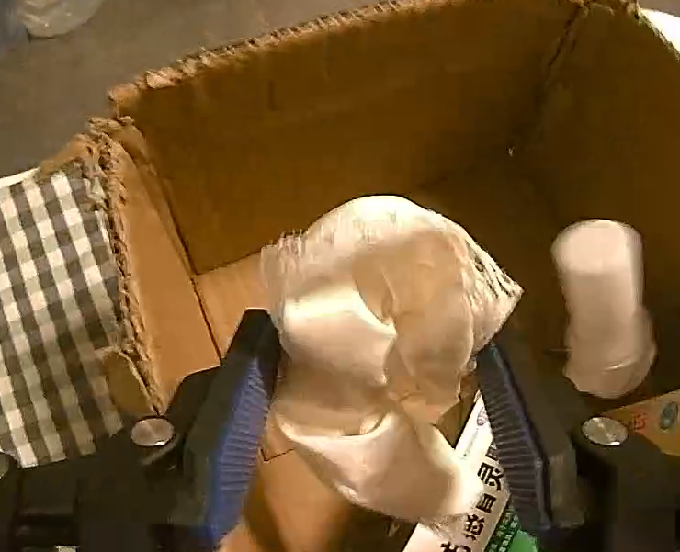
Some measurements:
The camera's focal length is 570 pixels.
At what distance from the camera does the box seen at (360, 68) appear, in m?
0.199m
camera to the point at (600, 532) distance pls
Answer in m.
0.062m
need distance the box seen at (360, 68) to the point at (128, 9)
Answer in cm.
132.6cm
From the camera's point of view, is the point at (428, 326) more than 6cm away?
Yes
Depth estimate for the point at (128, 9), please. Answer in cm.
125.3cm
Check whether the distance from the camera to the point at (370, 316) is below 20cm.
Yes
